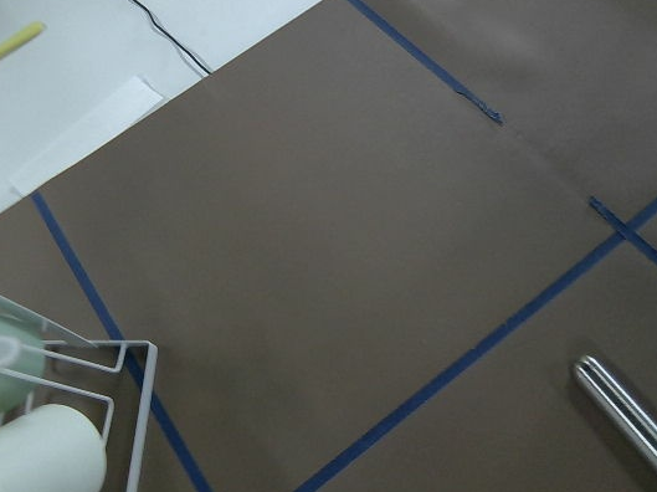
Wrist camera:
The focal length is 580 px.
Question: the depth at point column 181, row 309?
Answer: About 51.5 cm

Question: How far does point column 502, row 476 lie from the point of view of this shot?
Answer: About 43.4 cm

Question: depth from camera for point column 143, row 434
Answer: About 47.4 cm

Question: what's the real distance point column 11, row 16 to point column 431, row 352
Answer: About 87.1 cm

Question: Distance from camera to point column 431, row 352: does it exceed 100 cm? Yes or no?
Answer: No

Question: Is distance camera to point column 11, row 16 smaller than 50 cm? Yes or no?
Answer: No

